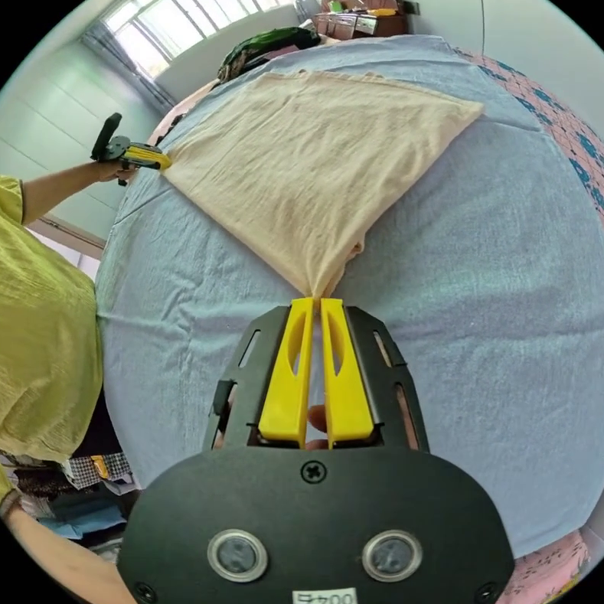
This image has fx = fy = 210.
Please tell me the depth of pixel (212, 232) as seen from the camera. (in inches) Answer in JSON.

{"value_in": 9.5}

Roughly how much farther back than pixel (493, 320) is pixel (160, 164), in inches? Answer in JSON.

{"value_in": 9.3}

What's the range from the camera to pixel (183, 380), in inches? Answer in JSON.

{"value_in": 8.1}

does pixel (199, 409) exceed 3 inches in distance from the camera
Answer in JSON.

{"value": true}

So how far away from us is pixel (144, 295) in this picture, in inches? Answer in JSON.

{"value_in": 10.7}

